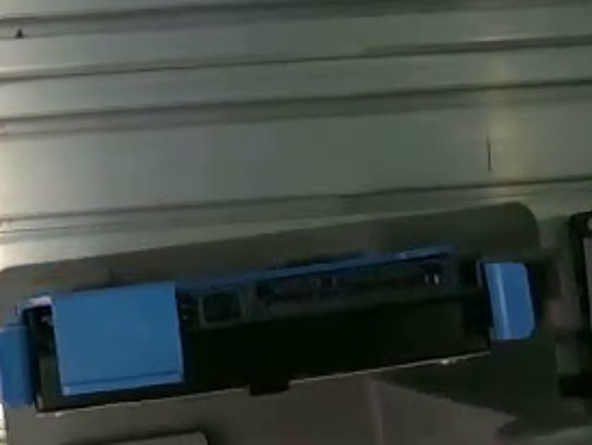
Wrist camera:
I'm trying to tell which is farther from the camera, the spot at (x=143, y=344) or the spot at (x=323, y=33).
spot at (x=323, y=33)
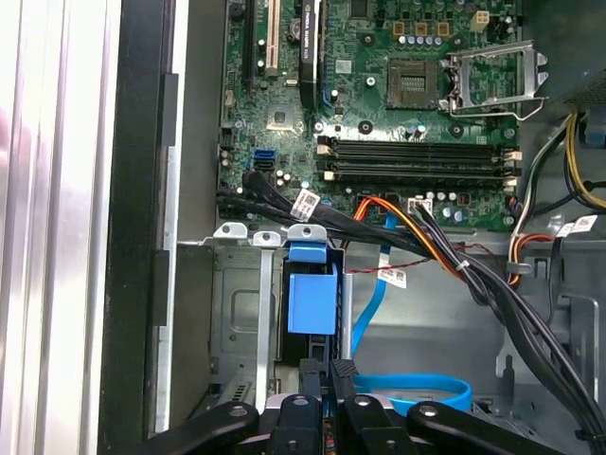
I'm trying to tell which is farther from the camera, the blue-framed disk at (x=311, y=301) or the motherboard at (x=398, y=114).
motherboard
